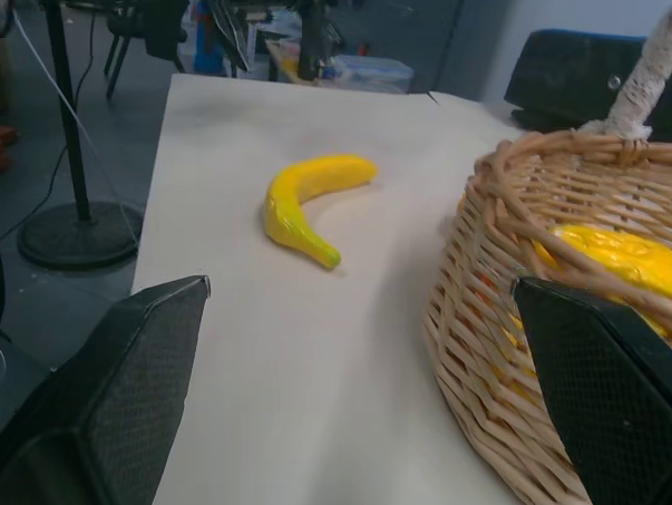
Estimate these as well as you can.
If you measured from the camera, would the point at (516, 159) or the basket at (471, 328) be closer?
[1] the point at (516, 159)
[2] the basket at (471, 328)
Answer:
2
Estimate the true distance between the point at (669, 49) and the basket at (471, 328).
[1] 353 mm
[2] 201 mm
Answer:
2
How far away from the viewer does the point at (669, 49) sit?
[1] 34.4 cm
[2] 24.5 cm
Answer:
2
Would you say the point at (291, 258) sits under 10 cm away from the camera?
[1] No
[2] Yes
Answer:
1
